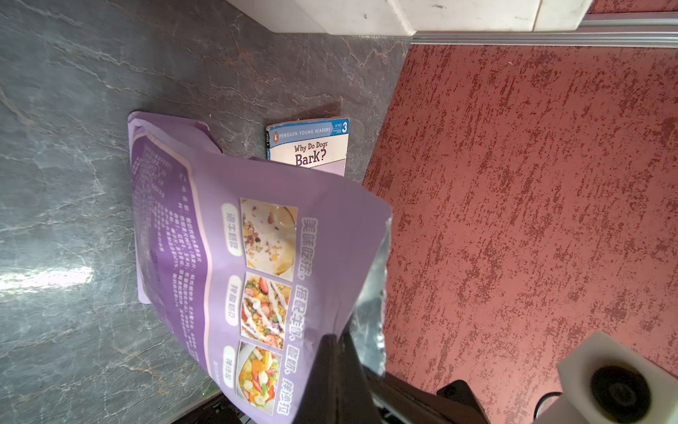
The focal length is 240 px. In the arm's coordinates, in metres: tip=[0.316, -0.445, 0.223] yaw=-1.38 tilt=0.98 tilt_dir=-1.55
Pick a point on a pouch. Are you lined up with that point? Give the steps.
Pouch: pixel (256, 238)
Where the gripper would land if it went straight down: (249, 283)
Gap right in the picture: about 0.008 m
Gap up in the picture: about 0.023 m
Picture right, in the arm's axes = (cos(yaw), sin(yaw)) = (cos(-1.38), sin(-1.38)) = (0.190, -0.982)
Picture up, in the arm's axes = (-sin(yaw), cos(yaw)) = (0.982, 0.190)
Move = gap right * picture right + gap up * picture up = 0.008 * (0.190, -0.982) + 0.023 * (0.982, 0.190) = (0.024, -0.003) m
Goal = tip + move = (0.316, -0.445) + (0.024, -0.003) = (0.340, -0.448) m
Length of the move = sqrt(0.024^2 + (-0.003)^2) = 0.024 m
Lined up (within 0.02 m)? 0.024 >= 0.02, so no
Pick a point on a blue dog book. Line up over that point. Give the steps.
Blue dog book: pixel (311, 146)
Where the gripper would land if it went straight down: (249, 283)
Gap right in the picture: about 0.215 m
Gap up in the picture: about -0.029 m, ignoring height (the point only appears above the landing spot because of the viewpoint)
Picture right, in the arm's axes = (cos(yaw), sin(yaw)) = (cos(-1.38), sin(-1.38)) = (0.190, -0.982)
Picture up, in the arm's axes = (-sin(yaw), cos(yaw)) = (0.982, 0.190)
Move = gap right * picture right + gap up * picture up = 0.215 * (0.190, -0.982) + (-0.029) * (0.982, 0.190) = (0.012, -0.217) m
Goal = tip + move = (0.316, -0.445) + (0.012, -0.217) = (0.328, -0.662) m
Length of the move = sqrt(0.012^2 + (-0.217)^2) = 0.217 m
Lined up before the move (within 0.02 m)? 0.217 >= 0.02, so no
